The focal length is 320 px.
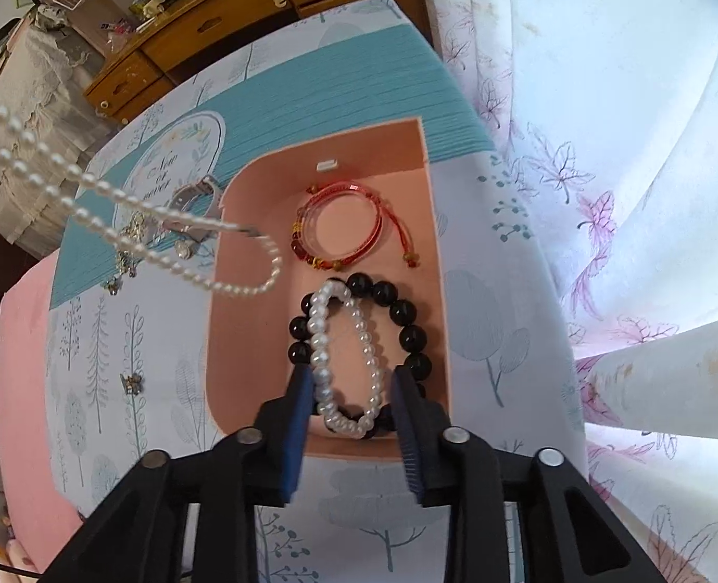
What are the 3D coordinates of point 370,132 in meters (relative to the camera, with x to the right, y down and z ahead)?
(0.007, -0.096, 0.176)

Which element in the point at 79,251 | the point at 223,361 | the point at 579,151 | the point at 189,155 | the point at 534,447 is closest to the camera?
the point at 534,447

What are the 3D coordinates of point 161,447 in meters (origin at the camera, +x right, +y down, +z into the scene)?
(-0.169, 0.134, 0.212)

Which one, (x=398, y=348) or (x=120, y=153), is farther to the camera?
(x=120, y=153)

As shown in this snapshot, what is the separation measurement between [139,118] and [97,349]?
43.5 centimetres

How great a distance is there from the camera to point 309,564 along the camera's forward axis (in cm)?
15.2

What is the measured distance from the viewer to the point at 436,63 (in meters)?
0.24

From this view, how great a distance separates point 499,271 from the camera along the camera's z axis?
17.5 centimetres

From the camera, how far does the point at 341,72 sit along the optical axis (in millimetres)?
273

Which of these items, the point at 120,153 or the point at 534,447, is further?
the point at 120,153

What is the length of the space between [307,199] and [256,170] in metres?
0.04

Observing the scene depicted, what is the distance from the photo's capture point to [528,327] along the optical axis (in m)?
0.16

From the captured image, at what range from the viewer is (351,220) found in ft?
0.69

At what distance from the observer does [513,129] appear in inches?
13.47

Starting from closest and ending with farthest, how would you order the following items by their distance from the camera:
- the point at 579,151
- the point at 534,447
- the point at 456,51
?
1. the point at 534,447
2. the point at 579,151
3. the point at 456,51

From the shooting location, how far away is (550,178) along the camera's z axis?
32.9 cm

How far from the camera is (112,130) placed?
91.4 centimetres

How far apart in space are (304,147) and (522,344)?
176mm

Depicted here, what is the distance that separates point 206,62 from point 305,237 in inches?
39.53

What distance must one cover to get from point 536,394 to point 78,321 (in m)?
0.50

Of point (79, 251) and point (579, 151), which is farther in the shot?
point (79, 251)

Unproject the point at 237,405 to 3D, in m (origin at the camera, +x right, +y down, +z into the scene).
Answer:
(-0.071, 0.067, 0.169)

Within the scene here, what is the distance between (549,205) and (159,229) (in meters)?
0.48
